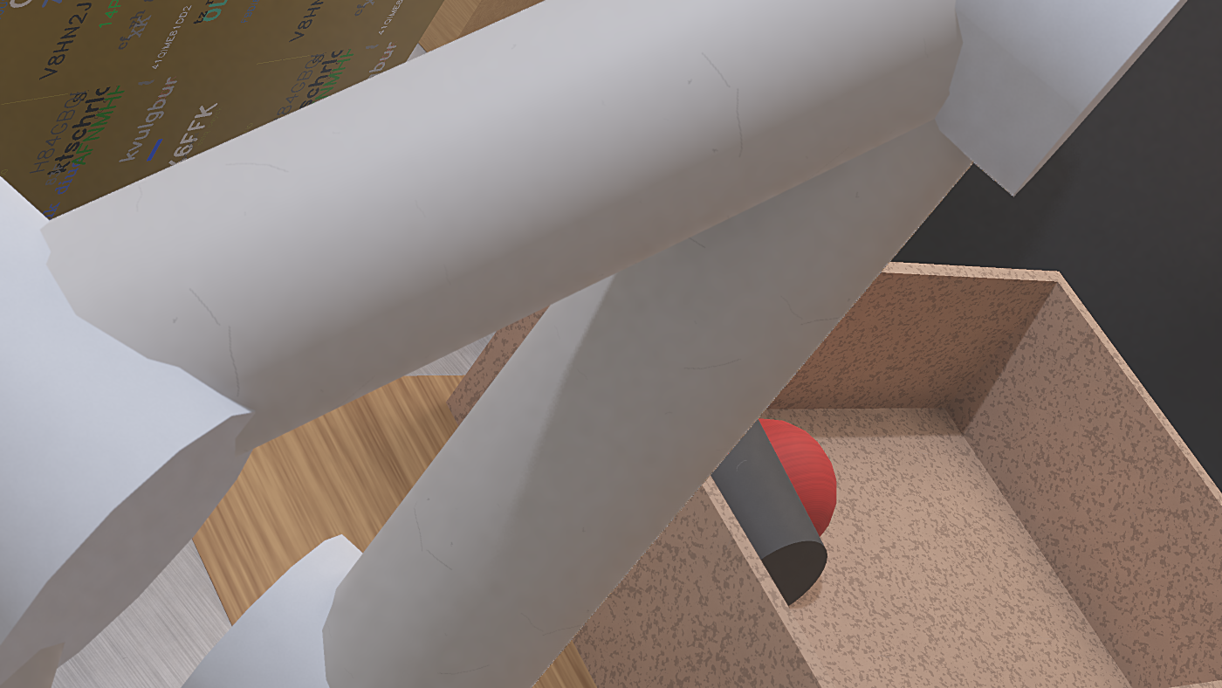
Please compare the point at (934, 454) and the point at (203, 585) and say which is nearer to the camera. Answer: The point at (203, 585)
What is the distance between the camera and the point at (722, 663)? Answer: About 105.1 cm
For this image, determine the depth of the point at (1125, 650). Answer: About 135.7 cm
Distance of the point at (28, 581) from the lens? Answer: About 53.0 cm
Tell me the distance from the viewpoint to the point at (674, 91). Answer: About 59.9 cm
